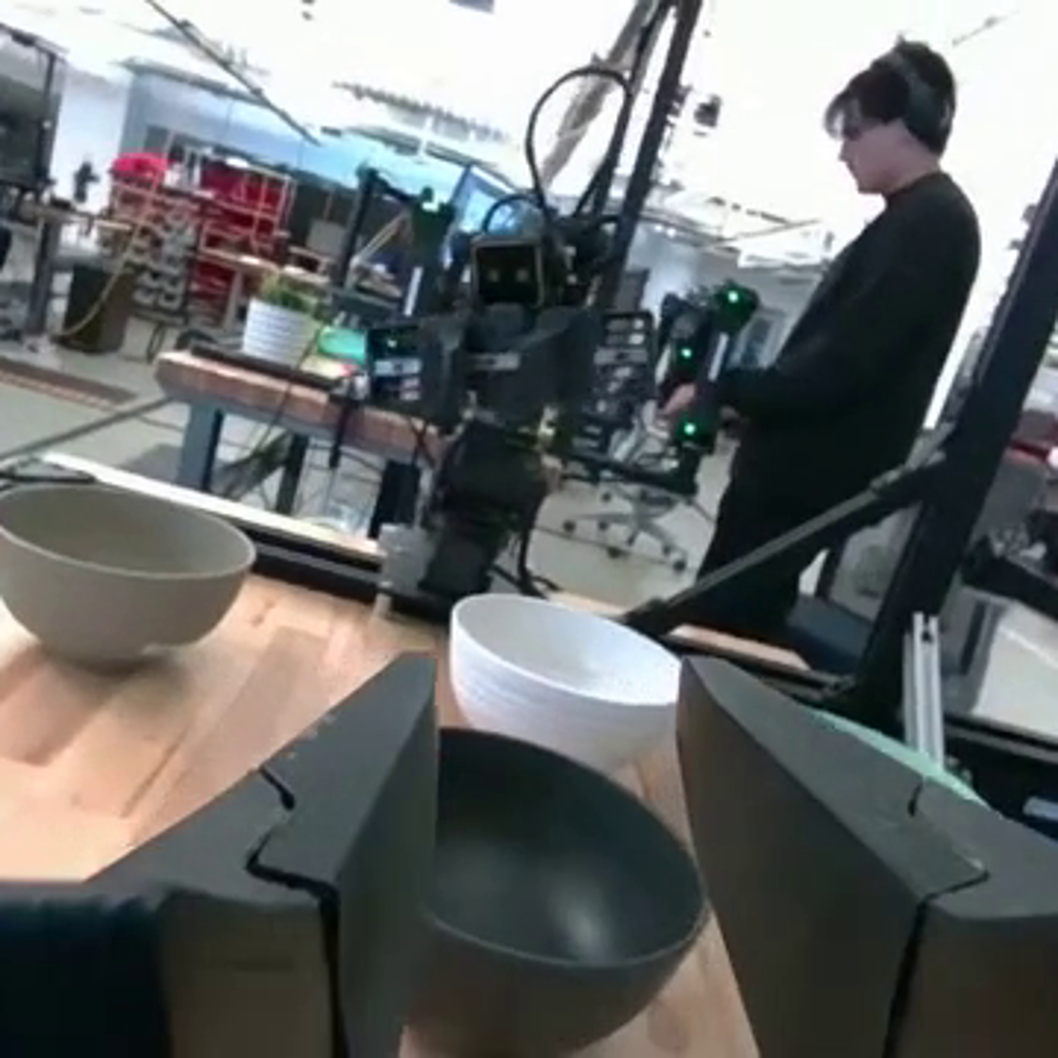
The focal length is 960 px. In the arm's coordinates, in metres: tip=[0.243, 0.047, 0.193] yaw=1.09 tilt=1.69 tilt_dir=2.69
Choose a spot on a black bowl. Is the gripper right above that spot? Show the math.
Black bowl: at (562, 891)
Spot straight below the gripper: below the picture
Gap right in the picture ≈ 0.073 m
Gap up in the picture ≈ 0.256 m
Picture right, in the arm's axes = (cos(yaw), sin(yaw)) = (cos(1.09), sin(1.09)) = (0.462, 0.887)
Picture up, in the arm's axes = (-sin(yaw), cos(yaw)) = (-0.887, 0.462)
Move = gap right × picture right + gap up × picture up = 0.073 × (0.462, 0.887) + 0.256 × (-0.887, 0.462) = (-0.193, 0.183) m
New position = tip + move = (0.243, 0.047) + (-0.193, 0.183) = (0.050, 0.230) m
Distance to move = √((-0.193)² + 0.183²) = 0.266 m
Lined up (within 0.02 m)? 0.266 ≥ 0.02, so no
